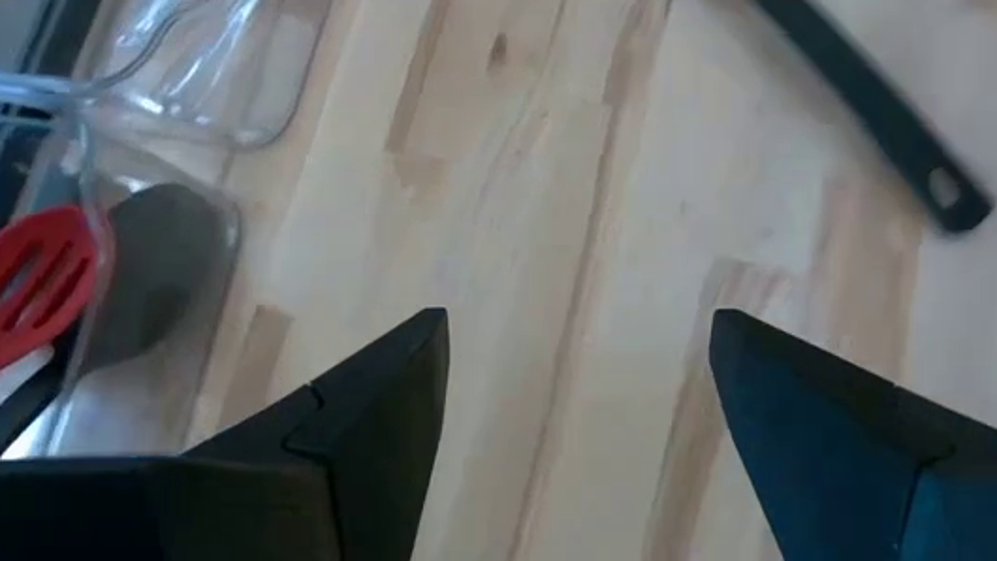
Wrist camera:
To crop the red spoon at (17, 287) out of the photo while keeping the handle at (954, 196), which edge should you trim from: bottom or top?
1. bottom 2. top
1.
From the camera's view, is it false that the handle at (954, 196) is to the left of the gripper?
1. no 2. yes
2.
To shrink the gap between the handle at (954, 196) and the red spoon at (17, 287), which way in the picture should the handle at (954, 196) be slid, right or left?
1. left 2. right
1.
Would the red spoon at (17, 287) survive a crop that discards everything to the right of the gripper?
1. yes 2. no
1.
